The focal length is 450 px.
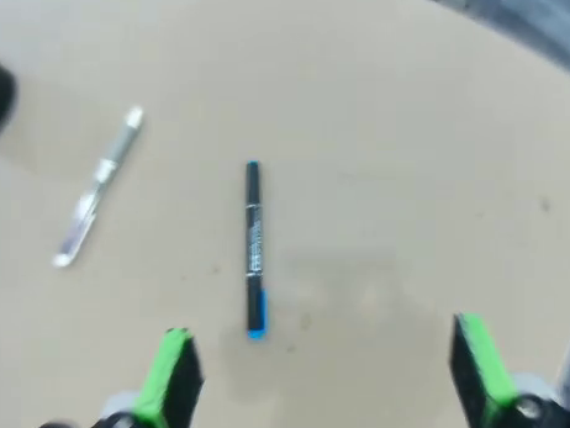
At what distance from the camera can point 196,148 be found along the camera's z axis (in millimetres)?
350

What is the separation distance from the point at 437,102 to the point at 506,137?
0.068 m

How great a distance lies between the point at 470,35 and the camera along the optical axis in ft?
1.201

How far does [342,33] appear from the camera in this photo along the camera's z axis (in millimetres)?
366

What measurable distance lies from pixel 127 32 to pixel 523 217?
0.383m

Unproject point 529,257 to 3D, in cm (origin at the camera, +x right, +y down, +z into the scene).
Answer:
(20.2, 3.5, 33.3)

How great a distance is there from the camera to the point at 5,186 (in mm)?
347

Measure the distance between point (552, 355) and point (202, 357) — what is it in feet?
0.944

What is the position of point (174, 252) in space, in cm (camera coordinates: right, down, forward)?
(-8.5, 2.9, 33.6)

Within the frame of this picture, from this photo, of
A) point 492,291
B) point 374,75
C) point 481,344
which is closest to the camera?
point 481,344

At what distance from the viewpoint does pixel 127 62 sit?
1.197ft

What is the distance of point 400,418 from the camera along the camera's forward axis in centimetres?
31.4

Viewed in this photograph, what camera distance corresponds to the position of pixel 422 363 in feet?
1.052

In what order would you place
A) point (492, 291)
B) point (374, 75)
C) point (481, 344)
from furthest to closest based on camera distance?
point (374, 75)
point (492, 291)
point (481, 344)

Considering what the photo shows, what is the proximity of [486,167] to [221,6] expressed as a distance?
0.270 meters

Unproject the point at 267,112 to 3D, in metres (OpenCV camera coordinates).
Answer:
(-0.015, -0.081, 0.354)

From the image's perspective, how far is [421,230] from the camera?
337mm

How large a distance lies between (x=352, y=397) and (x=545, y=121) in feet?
0.961

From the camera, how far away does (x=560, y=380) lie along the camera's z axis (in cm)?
31.6

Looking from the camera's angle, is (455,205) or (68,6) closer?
(455,205)

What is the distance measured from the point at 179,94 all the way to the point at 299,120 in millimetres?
102

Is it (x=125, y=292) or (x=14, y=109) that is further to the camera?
(x=14, y=109)

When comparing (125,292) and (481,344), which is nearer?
(481,344)
